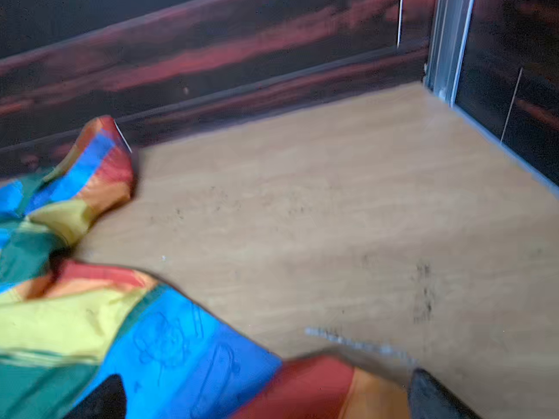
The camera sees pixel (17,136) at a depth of 46.0cm.
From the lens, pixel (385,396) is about 14.7cm away.
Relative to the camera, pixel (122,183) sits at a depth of 34.9cm.
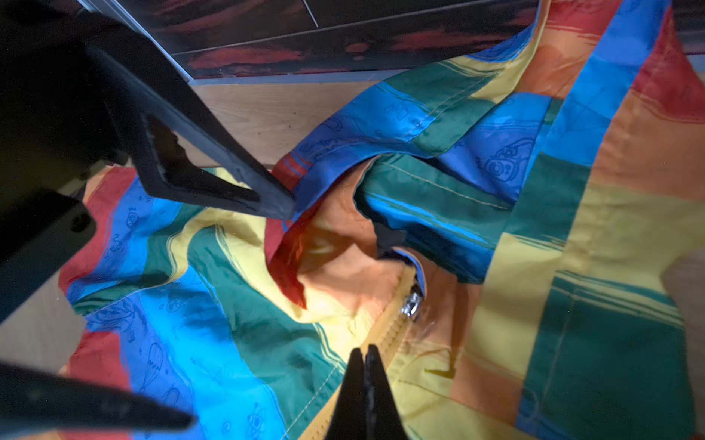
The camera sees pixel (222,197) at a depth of 12.7cm.
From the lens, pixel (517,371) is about 10.7cm away.
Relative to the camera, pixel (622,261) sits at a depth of 10.3cm.
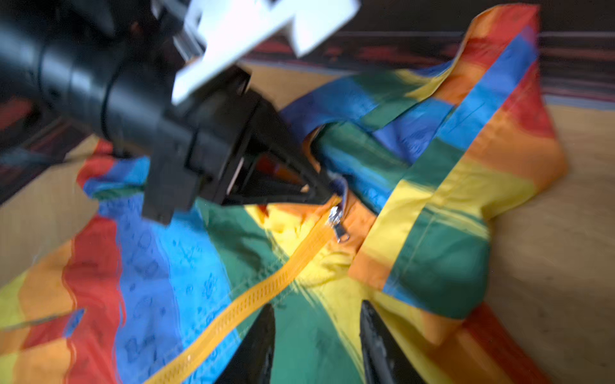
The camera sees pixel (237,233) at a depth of 21.4cm.
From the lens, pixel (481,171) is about 15.8cm away.
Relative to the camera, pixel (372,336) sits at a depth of 7.5cm.
